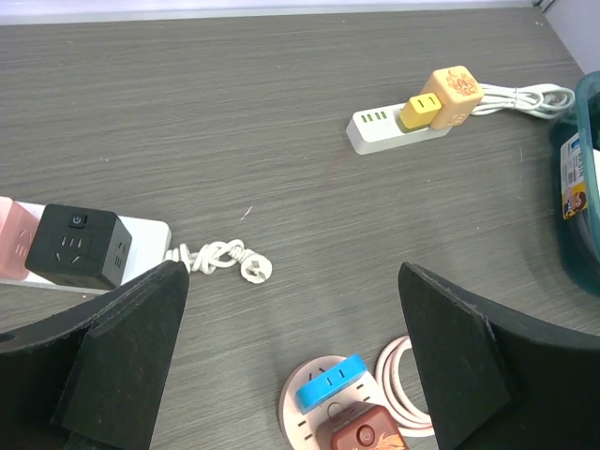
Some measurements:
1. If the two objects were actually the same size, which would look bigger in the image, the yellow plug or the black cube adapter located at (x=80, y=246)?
the black cube adapter
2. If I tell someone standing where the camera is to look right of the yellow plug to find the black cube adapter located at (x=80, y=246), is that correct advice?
no
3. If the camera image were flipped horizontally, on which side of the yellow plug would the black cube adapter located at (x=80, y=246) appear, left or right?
right
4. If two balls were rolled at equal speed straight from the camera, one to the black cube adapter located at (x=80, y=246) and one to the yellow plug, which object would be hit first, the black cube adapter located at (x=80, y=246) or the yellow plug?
the black cube adapter
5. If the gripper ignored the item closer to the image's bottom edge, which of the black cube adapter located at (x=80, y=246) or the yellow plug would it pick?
the yellow plug
